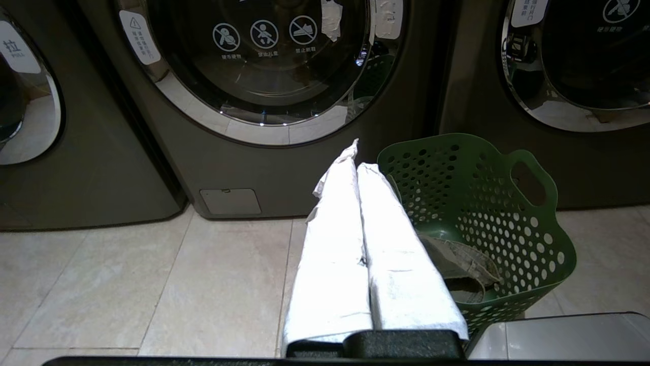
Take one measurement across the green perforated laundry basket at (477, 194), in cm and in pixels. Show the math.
Actual size ~ 39.0 cm
Edge pixels: (444, 134), (536, 301)
Size in the image = sqrt((536 - 444)**2 + (301 - 134)**2) = 191 px
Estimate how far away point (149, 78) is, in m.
0.685
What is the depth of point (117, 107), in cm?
77.3
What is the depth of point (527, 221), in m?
0.633
